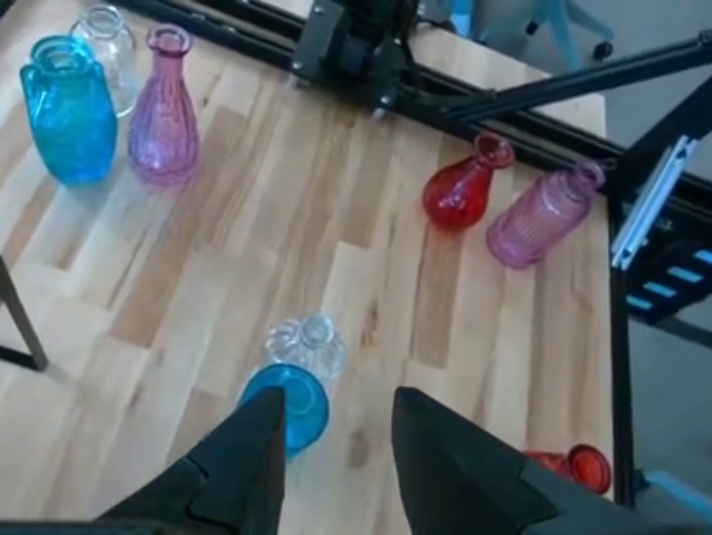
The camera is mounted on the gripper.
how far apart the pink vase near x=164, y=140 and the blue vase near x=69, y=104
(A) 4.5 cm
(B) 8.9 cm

(B) 8.9 cm

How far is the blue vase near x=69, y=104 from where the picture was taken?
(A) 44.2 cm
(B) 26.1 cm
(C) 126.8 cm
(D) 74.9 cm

(A) 44.2 cm

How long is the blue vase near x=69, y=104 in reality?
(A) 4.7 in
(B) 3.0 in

(A) 4.7 in

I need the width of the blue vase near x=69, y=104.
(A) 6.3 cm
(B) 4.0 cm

(A) 6.3 cm

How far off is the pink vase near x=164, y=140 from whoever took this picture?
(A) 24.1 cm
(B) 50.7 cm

(B) 50.7 cm

